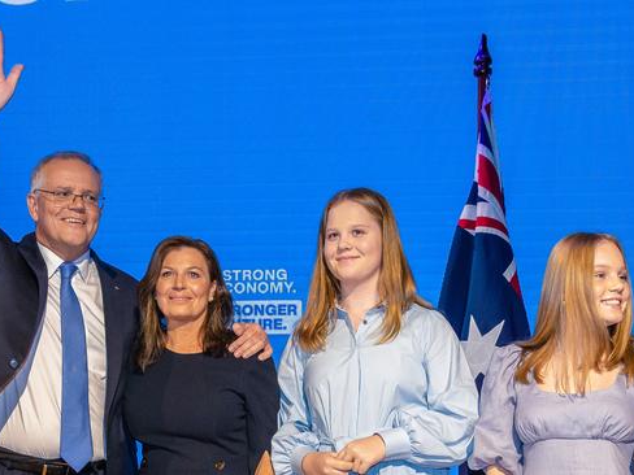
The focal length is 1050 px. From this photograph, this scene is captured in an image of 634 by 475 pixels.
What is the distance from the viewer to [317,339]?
289 centimetres

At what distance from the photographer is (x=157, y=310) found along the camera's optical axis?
330 cm

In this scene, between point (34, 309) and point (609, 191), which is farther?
point (609, 191)

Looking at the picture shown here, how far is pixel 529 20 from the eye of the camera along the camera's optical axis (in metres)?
4.23

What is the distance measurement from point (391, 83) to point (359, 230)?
4.96 feet

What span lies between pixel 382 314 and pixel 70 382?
95 centimetres

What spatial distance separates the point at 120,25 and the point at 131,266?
3.34 feet

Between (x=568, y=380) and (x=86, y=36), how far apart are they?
2.62m

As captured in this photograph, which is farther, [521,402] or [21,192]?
[21,192]

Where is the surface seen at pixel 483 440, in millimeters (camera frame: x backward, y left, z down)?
(-2803, -446, 543)

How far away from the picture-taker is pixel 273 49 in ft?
14.2

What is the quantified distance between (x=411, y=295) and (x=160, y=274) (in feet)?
2.74

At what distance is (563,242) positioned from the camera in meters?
2.84

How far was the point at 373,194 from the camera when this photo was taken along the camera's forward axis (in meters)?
2.95

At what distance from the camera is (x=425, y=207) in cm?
421

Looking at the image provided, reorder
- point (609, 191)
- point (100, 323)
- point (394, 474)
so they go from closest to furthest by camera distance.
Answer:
1. point (394, 474)
2. point (100, 323)
3. point (609, 191)

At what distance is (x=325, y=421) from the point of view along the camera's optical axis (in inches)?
111

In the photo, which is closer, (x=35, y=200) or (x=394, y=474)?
(x=394, y=474)

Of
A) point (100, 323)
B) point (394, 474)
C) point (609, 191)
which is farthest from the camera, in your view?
point (609, 191)

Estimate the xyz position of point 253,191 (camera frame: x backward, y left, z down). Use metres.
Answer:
(-4.29, 0.26, -0.19)

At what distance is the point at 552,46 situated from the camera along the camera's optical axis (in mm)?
4209

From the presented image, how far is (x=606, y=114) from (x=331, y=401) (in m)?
1.96

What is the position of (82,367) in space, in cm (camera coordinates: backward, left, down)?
(-312, 70, 39)
